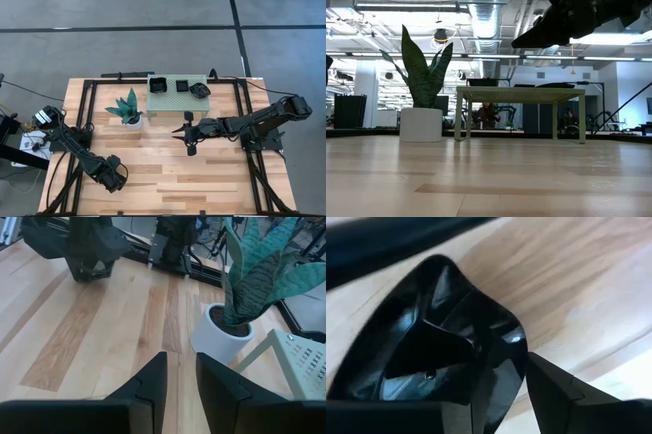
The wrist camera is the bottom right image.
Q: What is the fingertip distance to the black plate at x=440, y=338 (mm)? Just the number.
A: 39
